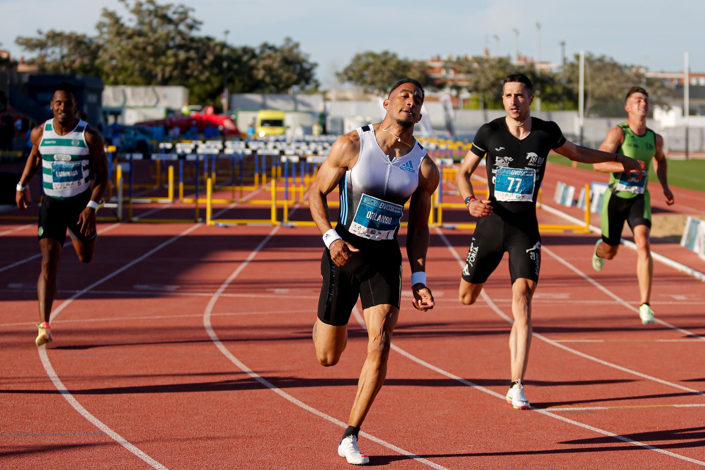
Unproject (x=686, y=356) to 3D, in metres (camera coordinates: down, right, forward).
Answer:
(1.01, 2.78, 7.52)

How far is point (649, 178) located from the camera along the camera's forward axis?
1459 inches

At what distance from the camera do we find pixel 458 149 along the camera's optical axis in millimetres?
23734

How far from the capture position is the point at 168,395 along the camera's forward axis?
6.03 metres

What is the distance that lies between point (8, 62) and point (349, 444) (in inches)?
2583

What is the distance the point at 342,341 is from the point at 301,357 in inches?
92.1

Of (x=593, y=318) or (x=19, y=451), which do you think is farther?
(x=593, y=318)

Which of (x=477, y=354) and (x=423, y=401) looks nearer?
(x=423, y=401)

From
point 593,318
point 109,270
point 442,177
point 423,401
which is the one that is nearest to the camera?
point 423,401

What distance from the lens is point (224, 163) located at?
4675 cm

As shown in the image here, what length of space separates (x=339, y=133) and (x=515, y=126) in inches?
2326

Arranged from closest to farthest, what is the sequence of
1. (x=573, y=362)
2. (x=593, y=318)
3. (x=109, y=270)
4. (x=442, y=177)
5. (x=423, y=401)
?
(x=423, y=401), (x=573, y=362), (x=593, y=318), (x=109, y=270), (x=442, y=177)

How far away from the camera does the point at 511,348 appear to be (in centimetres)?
600

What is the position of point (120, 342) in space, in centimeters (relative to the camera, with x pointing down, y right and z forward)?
(93, -200, 781)

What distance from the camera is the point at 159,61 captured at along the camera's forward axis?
77.1m

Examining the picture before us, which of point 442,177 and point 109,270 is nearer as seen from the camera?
point 109,270

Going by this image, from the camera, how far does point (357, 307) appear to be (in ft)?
32.0

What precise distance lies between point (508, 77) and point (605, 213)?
109 inches

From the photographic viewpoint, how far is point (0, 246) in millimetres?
14641

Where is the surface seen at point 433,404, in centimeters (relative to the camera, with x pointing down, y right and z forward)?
(111, 53, 589)

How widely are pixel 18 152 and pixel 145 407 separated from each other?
890 inches

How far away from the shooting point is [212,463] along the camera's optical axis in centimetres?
463

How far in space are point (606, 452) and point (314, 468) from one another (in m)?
1.62
